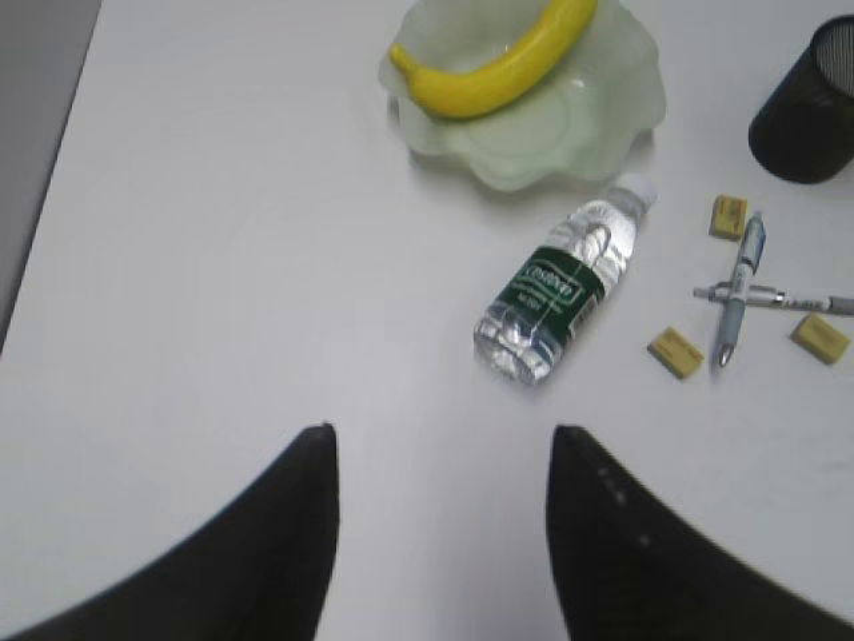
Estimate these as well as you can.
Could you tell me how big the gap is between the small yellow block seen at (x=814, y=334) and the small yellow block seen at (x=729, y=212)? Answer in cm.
7.4
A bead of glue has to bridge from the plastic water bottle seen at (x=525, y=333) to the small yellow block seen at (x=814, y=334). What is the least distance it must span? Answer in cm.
12.6
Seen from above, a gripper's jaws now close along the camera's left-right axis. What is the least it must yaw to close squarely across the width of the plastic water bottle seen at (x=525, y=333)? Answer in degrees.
41
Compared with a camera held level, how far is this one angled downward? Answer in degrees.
69
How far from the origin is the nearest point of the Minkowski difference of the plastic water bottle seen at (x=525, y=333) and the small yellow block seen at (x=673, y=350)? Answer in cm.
4.7
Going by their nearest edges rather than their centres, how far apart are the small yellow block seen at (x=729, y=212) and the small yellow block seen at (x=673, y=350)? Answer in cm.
9.0
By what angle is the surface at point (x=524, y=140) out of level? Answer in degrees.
1
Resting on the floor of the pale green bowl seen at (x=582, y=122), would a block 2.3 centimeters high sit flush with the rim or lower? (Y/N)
Y.
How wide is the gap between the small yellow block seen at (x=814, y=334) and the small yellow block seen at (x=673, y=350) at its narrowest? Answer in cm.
7.1
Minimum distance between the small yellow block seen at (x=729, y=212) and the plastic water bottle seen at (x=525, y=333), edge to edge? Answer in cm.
5.5
